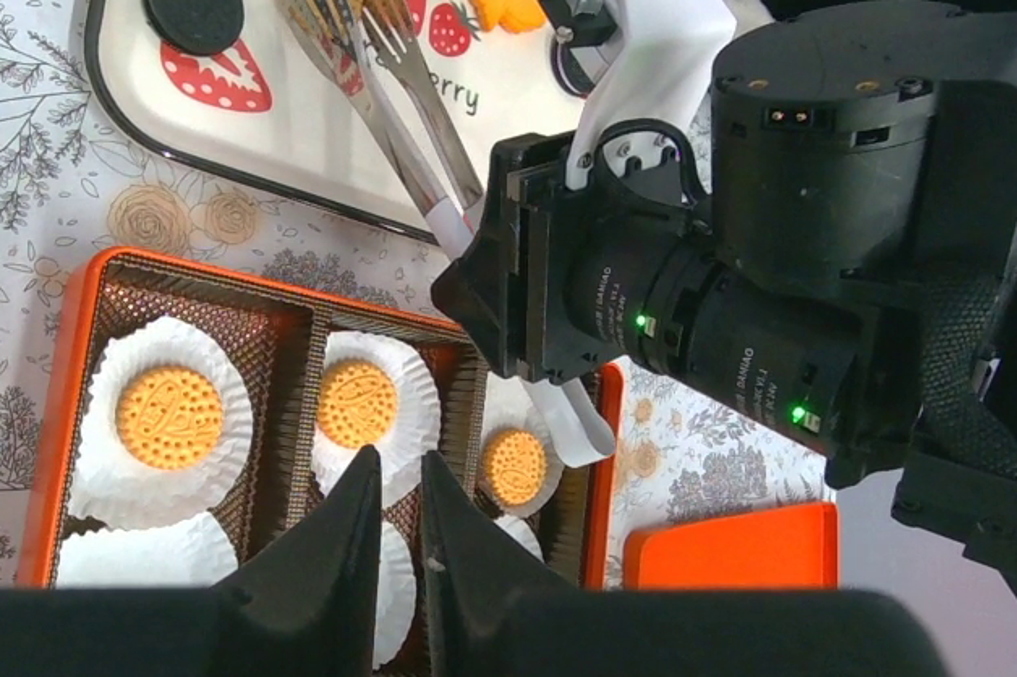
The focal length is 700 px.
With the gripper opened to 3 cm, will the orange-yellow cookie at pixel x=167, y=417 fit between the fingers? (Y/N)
N

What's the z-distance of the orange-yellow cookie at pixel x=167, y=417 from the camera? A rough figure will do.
32 cm

